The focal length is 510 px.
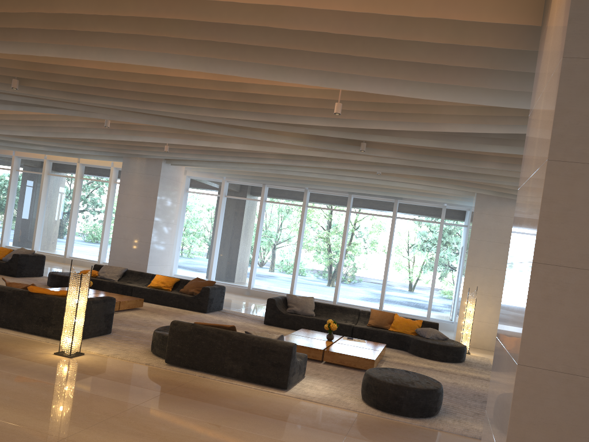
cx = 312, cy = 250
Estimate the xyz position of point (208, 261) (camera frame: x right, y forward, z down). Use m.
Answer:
(-3.36, 16.55, 0.36)

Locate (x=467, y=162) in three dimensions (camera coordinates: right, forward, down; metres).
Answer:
(2.59, 8.53, -1.47)

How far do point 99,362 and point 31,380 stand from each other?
1.04 m

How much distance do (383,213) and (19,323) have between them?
34.1ft

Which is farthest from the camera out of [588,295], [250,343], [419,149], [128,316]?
[128,316]

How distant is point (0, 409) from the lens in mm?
4413

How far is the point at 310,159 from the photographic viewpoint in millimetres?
10792

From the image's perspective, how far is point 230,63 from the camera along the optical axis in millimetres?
5555

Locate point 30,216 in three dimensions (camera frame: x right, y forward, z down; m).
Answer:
(-10.13, 18.33, -1.23)

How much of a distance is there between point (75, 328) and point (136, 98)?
3516mm

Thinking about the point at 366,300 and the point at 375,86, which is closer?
the point at 375,86

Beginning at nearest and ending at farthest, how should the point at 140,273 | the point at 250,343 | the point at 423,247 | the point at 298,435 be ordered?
the point at 298,435 → the point at 250,343 → the point at 140,273 → the point at 423,247

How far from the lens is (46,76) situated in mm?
7612

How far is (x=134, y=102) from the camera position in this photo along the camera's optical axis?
7828 mm

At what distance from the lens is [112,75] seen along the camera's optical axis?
7.34 m

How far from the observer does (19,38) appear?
5714 mm

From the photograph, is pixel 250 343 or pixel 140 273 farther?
pixel 140 273

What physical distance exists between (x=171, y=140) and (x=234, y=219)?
19.2ft

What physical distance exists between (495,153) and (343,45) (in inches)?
168

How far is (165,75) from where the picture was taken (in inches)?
277

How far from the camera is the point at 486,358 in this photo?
10518 mm

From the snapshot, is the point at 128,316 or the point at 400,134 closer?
the point at 400,134

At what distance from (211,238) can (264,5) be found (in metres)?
12.3
